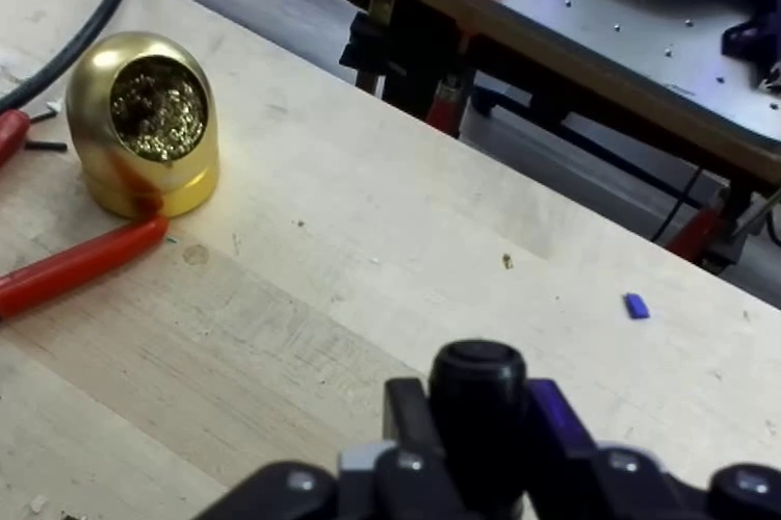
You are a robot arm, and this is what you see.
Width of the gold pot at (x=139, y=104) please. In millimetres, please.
63 mm
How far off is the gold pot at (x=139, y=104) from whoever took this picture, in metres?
0.330 m
